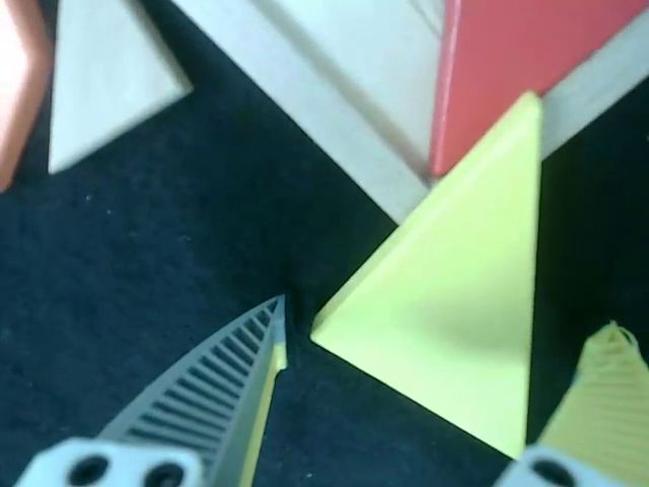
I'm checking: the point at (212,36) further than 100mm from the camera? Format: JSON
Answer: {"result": false}
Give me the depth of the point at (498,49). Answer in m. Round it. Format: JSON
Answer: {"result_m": 0.08}
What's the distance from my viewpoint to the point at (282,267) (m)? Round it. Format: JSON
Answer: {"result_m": 0.11}
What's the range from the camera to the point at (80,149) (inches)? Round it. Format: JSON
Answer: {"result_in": 4}
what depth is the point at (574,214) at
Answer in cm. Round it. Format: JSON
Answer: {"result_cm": 10}
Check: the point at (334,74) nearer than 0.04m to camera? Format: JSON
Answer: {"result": false}
